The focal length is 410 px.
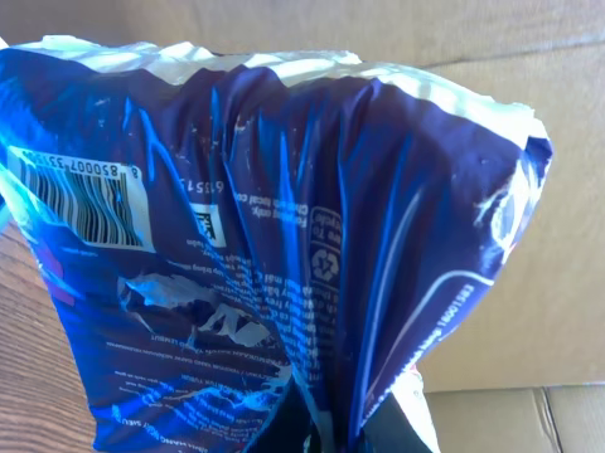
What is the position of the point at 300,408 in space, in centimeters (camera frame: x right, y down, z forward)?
(0.0, 2.9, 6.6)

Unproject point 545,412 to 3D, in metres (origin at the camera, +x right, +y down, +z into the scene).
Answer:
(0.451, 0.346, 0.720)

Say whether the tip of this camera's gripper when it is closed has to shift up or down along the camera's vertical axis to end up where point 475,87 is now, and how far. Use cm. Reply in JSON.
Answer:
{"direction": "up", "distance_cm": 10.9}

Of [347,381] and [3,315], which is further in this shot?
[3,315]

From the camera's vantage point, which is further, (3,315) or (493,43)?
(3,315)

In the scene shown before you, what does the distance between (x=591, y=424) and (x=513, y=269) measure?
55.8cm

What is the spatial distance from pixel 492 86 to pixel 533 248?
18.7cm

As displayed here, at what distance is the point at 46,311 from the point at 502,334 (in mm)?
484

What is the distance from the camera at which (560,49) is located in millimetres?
192

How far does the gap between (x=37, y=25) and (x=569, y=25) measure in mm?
248

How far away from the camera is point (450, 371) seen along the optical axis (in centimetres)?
63.8

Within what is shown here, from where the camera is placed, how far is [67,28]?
197 millimetres

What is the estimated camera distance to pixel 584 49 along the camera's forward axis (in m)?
0.191

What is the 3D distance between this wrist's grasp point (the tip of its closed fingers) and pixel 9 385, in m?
0.203

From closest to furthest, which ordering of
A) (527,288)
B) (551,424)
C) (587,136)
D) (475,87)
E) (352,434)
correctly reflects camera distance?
(352,434) < (475,87) < (587,136) < (527,288) < (551,424)

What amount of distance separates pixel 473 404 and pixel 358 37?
76.9cm

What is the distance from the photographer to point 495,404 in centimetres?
74.5

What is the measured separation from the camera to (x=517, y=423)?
726 millimetres

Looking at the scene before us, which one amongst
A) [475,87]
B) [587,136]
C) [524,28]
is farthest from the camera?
[587,136]

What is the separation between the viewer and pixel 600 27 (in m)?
0.182

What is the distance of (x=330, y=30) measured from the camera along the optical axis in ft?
0.626

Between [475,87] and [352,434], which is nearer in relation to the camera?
[352,434]

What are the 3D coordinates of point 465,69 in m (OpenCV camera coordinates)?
(0.084, -0.081, 0.202)

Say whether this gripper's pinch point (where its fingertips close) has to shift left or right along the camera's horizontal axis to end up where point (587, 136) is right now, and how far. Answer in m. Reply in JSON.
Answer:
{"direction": "right", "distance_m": 0.168}

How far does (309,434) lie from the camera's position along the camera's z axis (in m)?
0.059

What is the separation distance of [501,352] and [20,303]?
56.3cm

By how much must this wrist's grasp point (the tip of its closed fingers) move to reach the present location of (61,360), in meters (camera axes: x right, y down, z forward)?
(-0.147, 0.043, 0.153)
